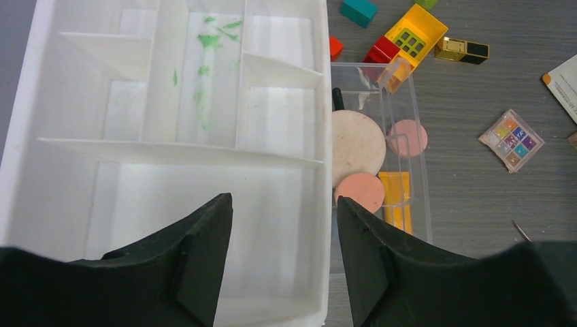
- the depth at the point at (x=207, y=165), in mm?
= 203
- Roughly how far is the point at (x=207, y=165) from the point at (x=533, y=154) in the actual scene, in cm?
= 48.5
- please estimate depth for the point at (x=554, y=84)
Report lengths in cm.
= 46.5
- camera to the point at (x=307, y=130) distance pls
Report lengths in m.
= 0.212
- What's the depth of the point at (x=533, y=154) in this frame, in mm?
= 437
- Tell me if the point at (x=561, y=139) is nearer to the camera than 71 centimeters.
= Yes
